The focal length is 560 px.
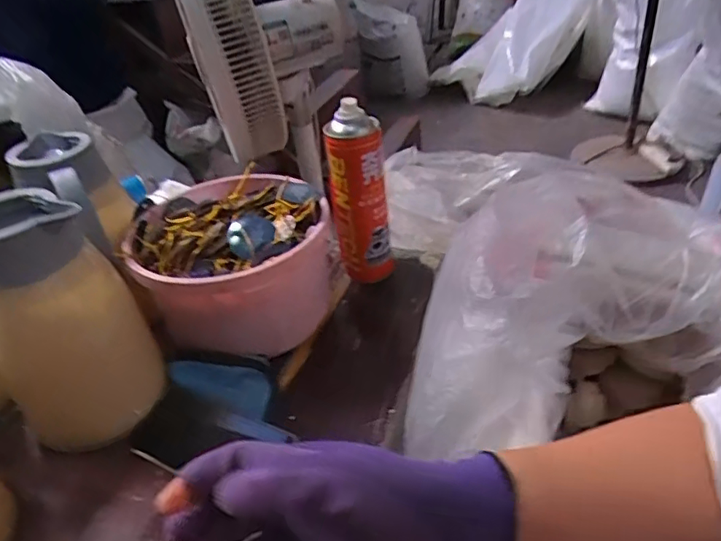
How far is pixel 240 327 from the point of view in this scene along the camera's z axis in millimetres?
589

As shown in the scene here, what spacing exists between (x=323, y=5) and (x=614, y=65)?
1.70m

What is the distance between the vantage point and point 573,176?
4.374ft

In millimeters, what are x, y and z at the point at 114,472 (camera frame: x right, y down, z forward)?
(-232, 191, 531)

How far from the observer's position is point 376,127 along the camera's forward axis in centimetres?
66.5

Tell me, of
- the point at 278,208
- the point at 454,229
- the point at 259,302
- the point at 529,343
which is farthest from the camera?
the point at 454,229

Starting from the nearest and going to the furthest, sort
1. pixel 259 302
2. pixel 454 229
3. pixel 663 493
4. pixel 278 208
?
pixel 663 493 < pixel 259 302 < pixel 278 208 < pixel 454 229

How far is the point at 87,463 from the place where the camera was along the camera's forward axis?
0.55m

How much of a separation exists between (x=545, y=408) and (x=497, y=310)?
125mm

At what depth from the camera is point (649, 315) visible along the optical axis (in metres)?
0.59

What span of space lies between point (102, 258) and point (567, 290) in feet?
1.54

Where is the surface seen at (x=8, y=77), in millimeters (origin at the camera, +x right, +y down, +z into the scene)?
(-742, -406, 1187)

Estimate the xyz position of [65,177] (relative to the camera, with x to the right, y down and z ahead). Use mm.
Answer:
(-314, -99, 598)

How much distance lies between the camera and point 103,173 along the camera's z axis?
0.65 metres

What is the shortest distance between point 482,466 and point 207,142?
2.37 meters

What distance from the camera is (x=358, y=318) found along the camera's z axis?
71.7cm

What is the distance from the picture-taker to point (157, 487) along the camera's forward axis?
0.52 meters

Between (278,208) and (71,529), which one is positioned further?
(278,208)

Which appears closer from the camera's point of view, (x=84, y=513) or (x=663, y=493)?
(x=663, y=493)

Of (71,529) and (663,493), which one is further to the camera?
(71,529)

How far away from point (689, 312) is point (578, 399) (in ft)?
0.73

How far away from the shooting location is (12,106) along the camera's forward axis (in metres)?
1.18

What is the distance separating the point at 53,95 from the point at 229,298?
38.95 inches
